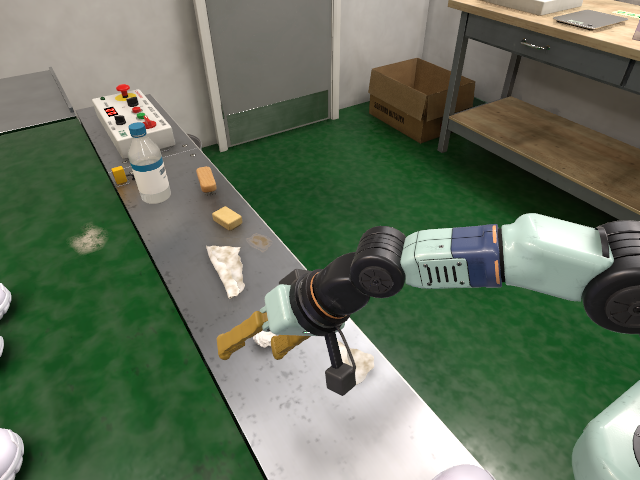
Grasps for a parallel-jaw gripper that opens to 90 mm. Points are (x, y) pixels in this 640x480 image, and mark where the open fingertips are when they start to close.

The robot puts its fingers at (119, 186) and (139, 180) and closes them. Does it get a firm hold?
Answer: No

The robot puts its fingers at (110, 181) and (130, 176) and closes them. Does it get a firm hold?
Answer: Yes

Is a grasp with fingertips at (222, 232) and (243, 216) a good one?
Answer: Yes

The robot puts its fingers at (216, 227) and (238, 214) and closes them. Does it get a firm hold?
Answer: Yes

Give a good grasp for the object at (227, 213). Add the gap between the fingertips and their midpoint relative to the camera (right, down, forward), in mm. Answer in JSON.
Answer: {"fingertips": [[222, 233], [240, 212]], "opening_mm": 80, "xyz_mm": [-198, -38, 1016]}

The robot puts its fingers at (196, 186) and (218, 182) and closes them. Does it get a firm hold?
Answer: Yes

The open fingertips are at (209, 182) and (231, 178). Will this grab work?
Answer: No

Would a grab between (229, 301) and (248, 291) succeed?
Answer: No

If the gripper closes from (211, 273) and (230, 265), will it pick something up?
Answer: Yes

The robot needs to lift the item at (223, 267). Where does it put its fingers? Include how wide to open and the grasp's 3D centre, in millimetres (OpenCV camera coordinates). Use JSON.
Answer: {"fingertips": [[211, 274], [231, 267]], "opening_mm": 43, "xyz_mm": [-195, 61, 902]}

